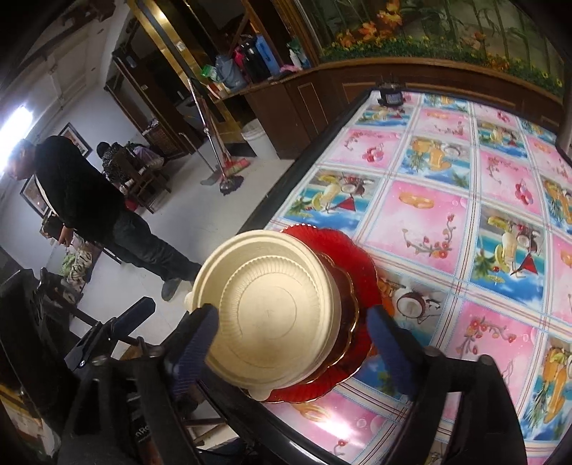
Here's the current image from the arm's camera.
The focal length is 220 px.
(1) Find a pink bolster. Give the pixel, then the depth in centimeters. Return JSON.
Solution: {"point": null, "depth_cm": null}
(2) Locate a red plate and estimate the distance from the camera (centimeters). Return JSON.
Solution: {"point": [343, 250], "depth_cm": 23.8}
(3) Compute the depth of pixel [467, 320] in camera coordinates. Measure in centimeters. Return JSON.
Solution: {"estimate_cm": 17.1}
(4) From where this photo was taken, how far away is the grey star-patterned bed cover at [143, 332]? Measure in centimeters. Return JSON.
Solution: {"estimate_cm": null}
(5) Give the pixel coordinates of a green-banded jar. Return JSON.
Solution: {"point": null}
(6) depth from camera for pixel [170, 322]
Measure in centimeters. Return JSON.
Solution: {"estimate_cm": 136.5}
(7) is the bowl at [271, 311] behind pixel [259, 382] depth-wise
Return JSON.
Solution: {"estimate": true}
